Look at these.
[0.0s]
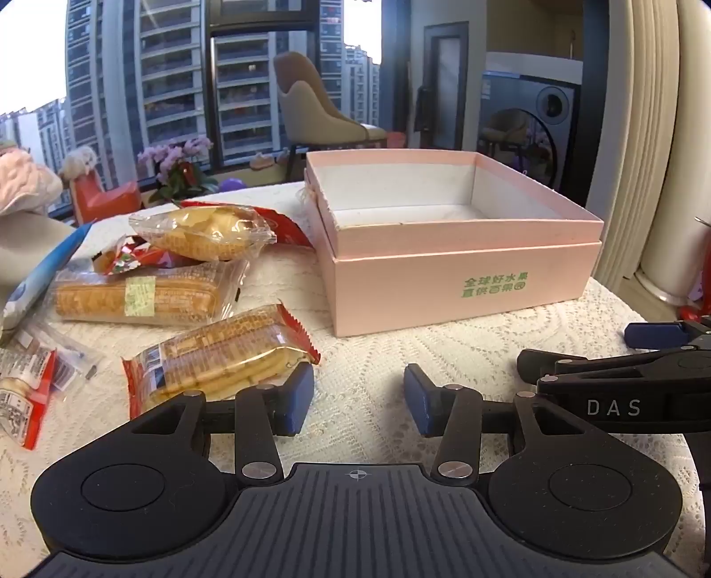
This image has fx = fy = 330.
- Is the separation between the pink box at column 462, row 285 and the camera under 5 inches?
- nope
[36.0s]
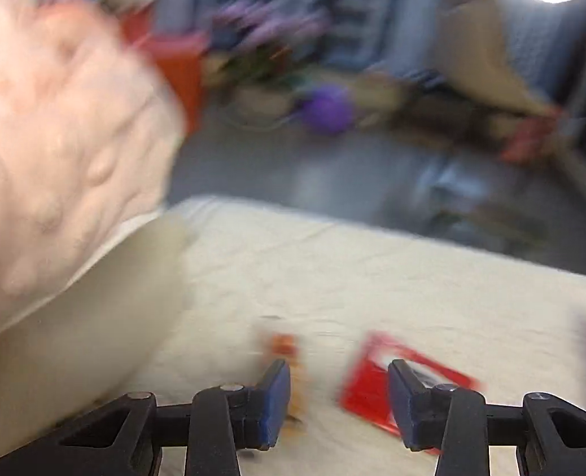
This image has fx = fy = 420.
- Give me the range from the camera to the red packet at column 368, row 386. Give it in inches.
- 8 inches
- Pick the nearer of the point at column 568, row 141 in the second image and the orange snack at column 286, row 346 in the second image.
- the orange snack at column 286, row 346 in the second image
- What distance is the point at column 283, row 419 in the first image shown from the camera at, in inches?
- 4 inches
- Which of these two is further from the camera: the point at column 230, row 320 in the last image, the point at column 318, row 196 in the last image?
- the point at column 318, row 196 in the last image
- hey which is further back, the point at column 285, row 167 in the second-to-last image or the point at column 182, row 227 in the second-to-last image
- the point at column 285, row 167 in the second-to-last image
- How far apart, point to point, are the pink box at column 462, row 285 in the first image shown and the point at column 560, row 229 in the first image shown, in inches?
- 3 inches
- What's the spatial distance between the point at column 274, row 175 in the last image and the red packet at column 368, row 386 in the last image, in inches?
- 48 inches
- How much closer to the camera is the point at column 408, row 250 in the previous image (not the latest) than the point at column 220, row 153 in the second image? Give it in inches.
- 50 inches
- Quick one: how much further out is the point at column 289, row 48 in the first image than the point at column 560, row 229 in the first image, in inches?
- 59 inches
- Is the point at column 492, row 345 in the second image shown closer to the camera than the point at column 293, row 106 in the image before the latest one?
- yep
